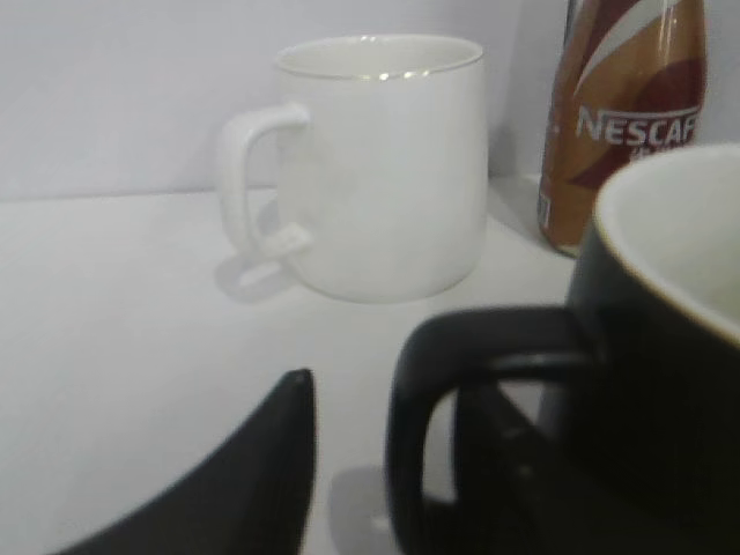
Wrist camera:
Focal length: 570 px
Q: Still short of the white mug located at (x=376, y=162) after the jaws advance 20 cm straight ahead? Reply YES or NO.
A: NO
Q: aim check on the white mug located at (x=376, y=162), tolerance 4.9 cm
Reply YES or NO.
A: YES
